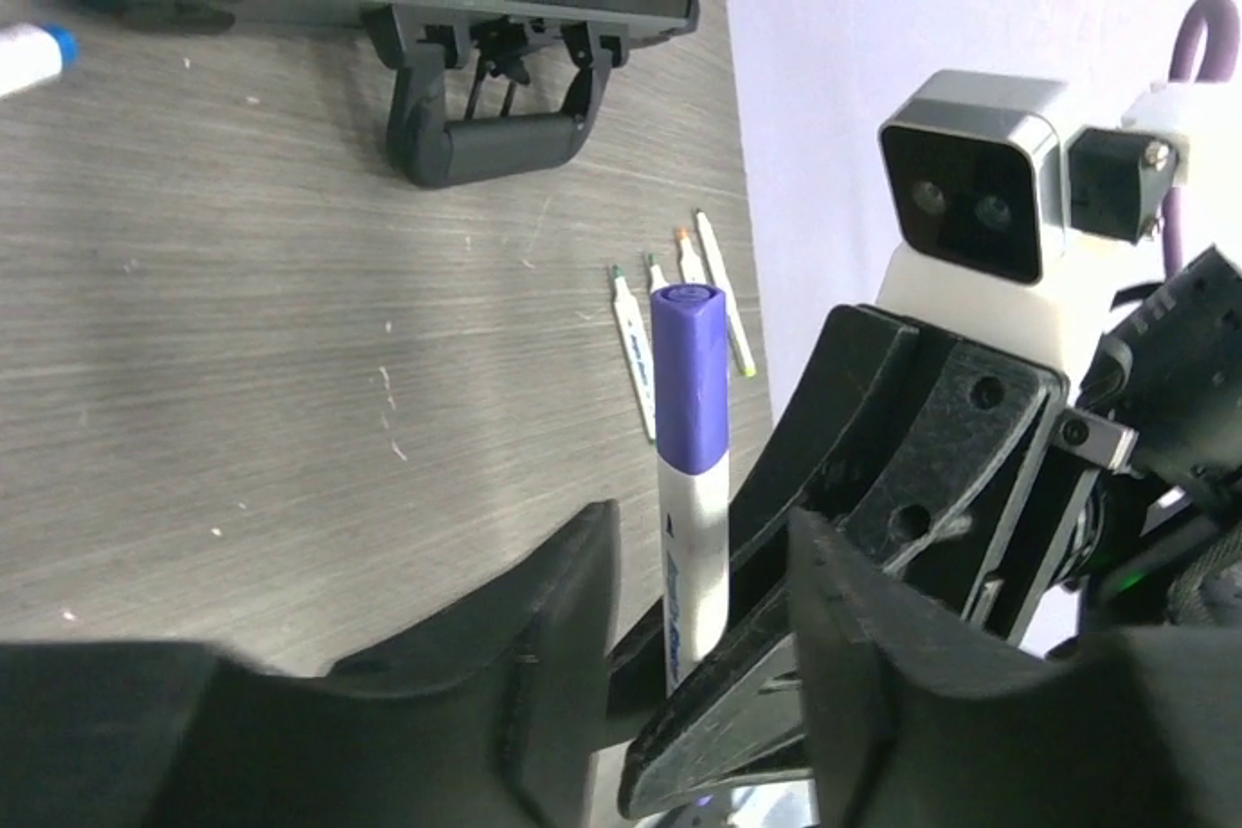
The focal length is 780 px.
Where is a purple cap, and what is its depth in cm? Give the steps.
Position in the image: (688, 332)
Endpoints: (687, 284), (695, 473)
Size in the image = √((695 - 687)² + (473 - 284)²) = 189 px
Physical size ≈ 3.2 cm
Depth = focal length · physical size / size in the image = 780 · 3.2 / 189 = 13.2 cm
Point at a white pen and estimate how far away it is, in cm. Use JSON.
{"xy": [704, 225], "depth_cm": 55.5}
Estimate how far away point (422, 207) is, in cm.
33.4
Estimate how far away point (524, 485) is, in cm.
38.1
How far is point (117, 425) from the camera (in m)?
0.228
